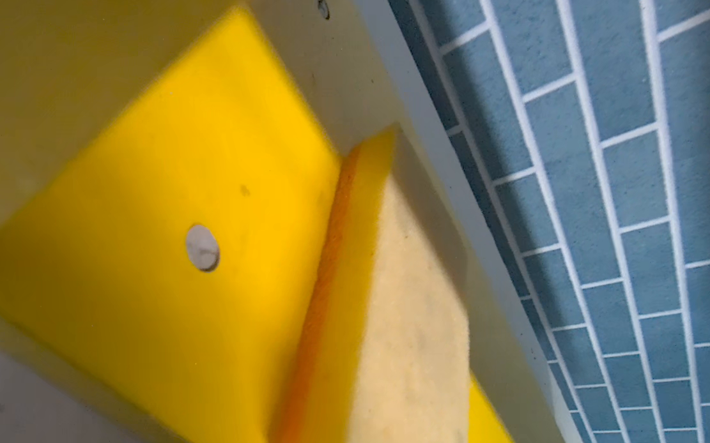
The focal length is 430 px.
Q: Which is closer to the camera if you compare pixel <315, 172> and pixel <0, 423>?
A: pixel <0, 423>
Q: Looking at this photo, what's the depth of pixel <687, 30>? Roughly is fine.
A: 34 centimeters
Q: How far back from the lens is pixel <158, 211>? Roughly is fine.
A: 8 centimeters
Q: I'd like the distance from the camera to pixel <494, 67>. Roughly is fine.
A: 37 centimeters
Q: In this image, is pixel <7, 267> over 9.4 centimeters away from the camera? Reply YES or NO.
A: NO
